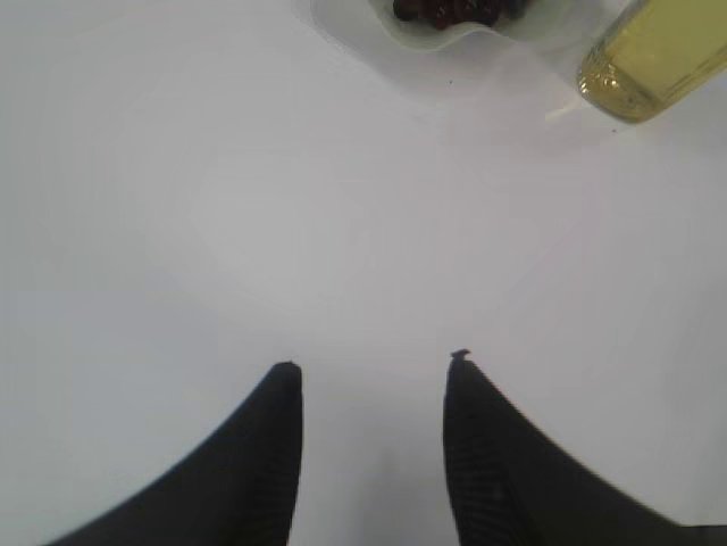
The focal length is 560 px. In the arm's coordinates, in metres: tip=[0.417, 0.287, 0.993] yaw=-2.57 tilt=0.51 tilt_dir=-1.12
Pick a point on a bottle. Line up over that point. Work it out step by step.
Bottle: pixel (665, 46)
Going straight down, the gripper lands at: (343, 356)
Error right in the image ≈ 0.174 m
Error up in the image ≈ 0.174 m
Image right, in the arm's axes = (cos(yaw), sin(yaw)) = (cos(-2.57), sin(-2.57)) = (-0.841, -0.541)
Image up, in the arm's axes = (-sin(yaw), cos(yaw)) = (0.541, -0.841)
Move = error right × image right + error up × image up = 0.174 × (-0.841, -0.541) + 0.174 × (0.541, -0.841) = (-0.052, -0.240) m
New position = tip + move = (0.417, 0.287) + (-0.052, -0.240) = (0.365, 0.047) m
Distance to move = √((-0.052)² + (-0.240)²) = 0.246 m
Lined up to begin with (within 0.02 m)? 0.246 ≥ 0.02, so no
